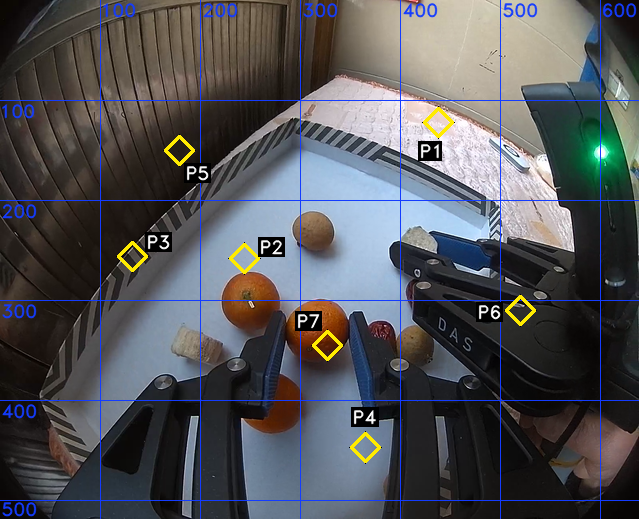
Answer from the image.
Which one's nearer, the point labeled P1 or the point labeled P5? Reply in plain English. The point labeled P5 is nearer the lens.
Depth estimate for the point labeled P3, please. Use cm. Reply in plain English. Somewhere near 12.3 centimetres.
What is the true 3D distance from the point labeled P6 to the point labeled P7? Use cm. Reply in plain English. roughly 8.7 centimetres
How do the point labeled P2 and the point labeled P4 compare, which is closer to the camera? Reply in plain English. That would be the point labeled P4.
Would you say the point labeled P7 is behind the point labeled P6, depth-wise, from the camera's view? yes
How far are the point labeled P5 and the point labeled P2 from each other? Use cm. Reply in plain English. The distance is about 25.5 centimetres.
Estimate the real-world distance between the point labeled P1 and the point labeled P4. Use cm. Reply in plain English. Just about 49.6 centimetres.
